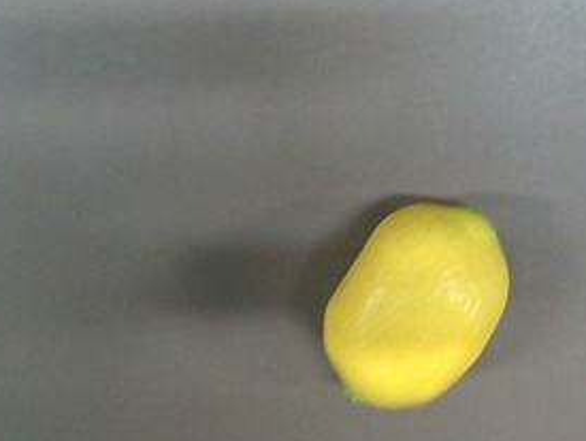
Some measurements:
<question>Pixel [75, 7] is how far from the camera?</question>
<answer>Approximately 33.6 centimeters</answer>
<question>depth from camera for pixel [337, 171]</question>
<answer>Approximately 33.6 centimeters</answer>
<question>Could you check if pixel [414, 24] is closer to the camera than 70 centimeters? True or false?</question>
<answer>True</answer>
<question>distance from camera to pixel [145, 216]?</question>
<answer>Approximately 35.4 centimeters</answer>
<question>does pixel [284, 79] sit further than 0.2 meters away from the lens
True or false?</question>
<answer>True</answer>
